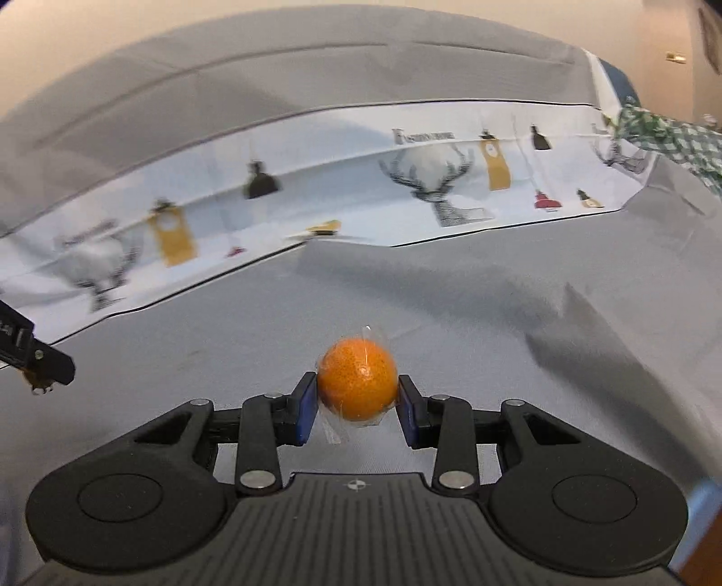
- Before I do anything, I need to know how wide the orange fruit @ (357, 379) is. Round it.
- About 0.03 meters.
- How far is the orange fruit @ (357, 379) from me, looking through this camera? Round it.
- About 0.12 meters.
